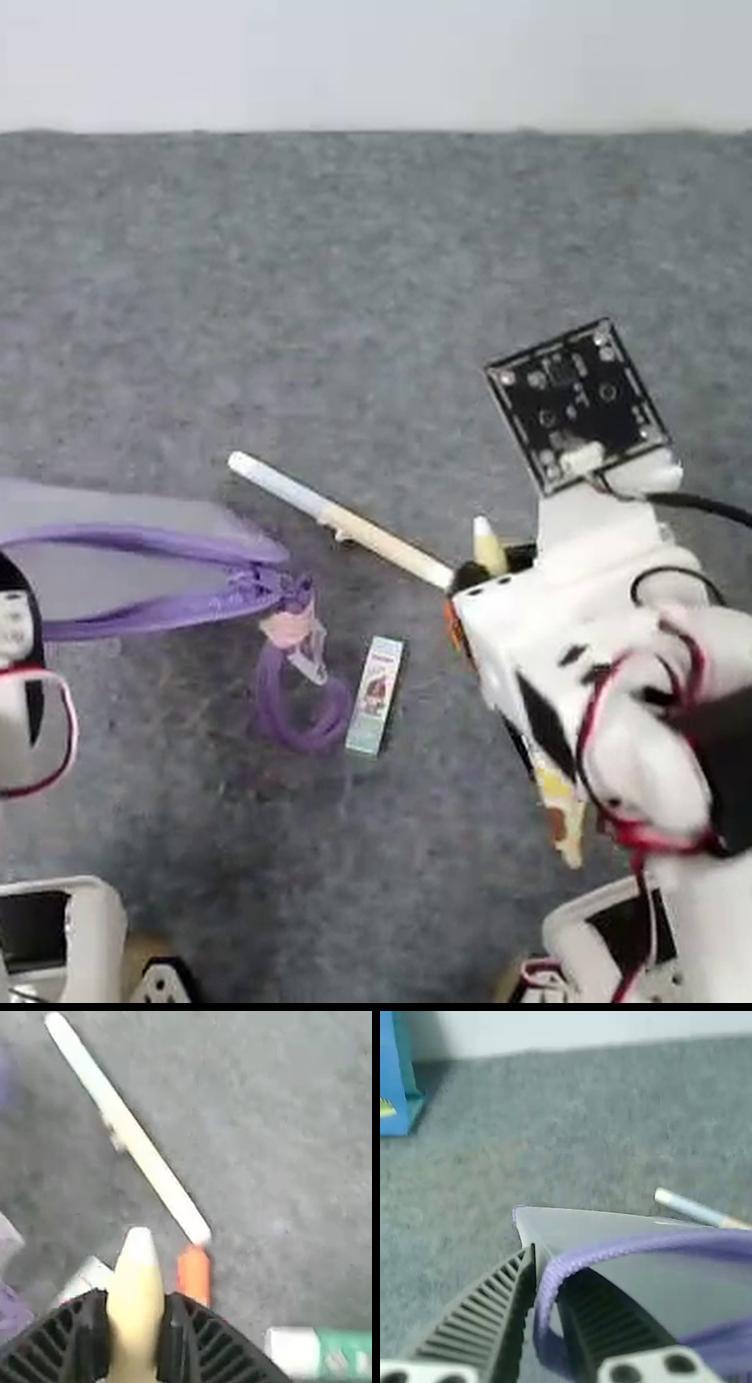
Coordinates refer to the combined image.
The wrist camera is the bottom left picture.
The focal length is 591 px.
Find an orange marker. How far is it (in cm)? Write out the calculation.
Position in the image: (194, 1271)
Endpoints: (177, 1276), (212, 1276)
Apparent span = 212 − 177 = 35 px
Real span ≈ 1.7 cm
Distance from the camera = focal length × real span / apparent span = 591 × 1.7 / 35 = 28.7 cm
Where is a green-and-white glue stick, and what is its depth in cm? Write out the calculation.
Position in the image: (360, 1356)
Endpoints: (358, 1379), (360, 1330)
Apparent span = √((360 − 358)² + (1379 − 1330)²) = 49 px
Real span ≈ 2.2 cm
Distance from the camera = focal length × real span / apparent span = 591 × 2.2 / 49 = 26.5 cm
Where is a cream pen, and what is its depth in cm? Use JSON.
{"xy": [134, 1271], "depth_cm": 12.6}
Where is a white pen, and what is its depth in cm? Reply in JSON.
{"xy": [126, 1140], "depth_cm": 30.8}
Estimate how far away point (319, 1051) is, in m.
0.33
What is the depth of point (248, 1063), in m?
0.33
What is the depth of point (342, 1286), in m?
0.29
